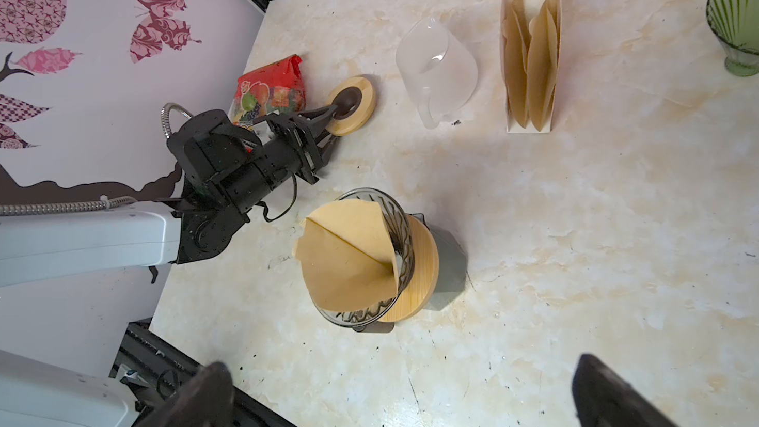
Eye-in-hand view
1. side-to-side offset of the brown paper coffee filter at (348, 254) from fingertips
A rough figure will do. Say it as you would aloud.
five centimetres to the left
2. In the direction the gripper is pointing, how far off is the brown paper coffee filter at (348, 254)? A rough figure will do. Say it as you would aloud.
twenty centimetres
